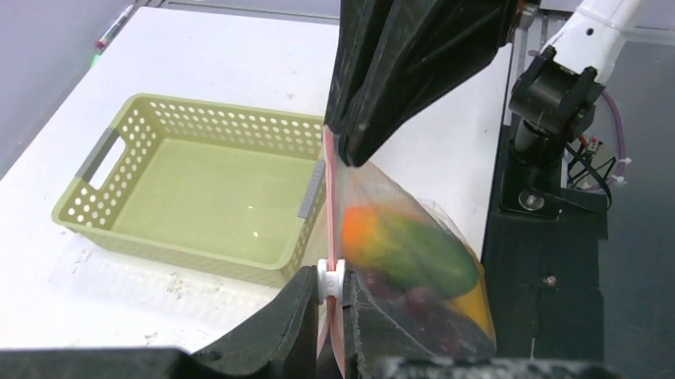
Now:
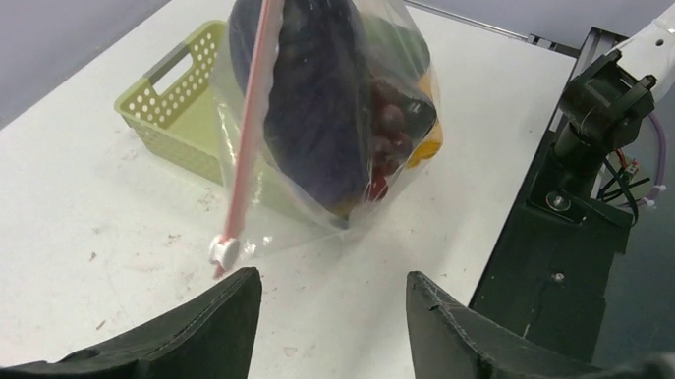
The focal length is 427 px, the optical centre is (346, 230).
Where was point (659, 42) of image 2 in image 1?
[589, 31]
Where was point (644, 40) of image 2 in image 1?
[573, 32]
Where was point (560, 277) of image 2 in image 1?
[552, 280]
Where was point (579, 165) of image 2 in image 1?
[542, 157]
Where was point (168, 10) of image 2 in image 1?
[87, 86]
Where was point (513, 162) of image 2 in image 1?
[476, 168]
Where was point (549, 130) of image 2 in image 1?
[504, 124]
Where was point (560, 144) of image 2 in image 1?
[519, 140]
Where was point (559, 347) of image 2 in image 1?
[569, 354]
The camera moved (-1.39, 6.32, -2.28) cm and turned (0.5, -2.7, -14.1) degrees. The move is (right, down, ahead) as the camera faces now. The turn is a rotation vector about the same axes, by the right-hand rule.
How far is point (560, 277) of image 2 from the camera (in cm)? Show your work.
In image 1: (552, 280)
Lens distortion: small
With the camera's turn undone = (552, 280) rotated by (-0.5, 2.7, 14.1) degrees = (558, 337)
Parallax in y = 337 - 277 = 60 px
Pixels from centre = 337 - 230 = 107 px
Depth = (focal length · move down - pixels from centre · move ahead) / parallax = (427 · 6.32 - 107 · (-2.28)) / 60 = (2698.64 - (-243.96)) / 60 = 2942.6 / 60 = 49.0 cm
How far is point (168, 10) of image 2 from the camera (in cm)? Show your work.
In image 1: (87, 86)
Lens distortion: small
With the camera's turn undone = (87, 86) rotated by (-0.5, 2.7, 14.1) degrees = (155, 39)
Parallax in y = 39 - 10 = 29 px
Pixels from centre = 39 - 230 = -191 px
Depth = (focal length · move down - pixels from centre · move ahead) / parallax = (427 · 6.32 - (-191) · (-2.28)) / 29 = (2698.64 - 435.48) / 29 = 2263.16 / 29 = 78.0 cm
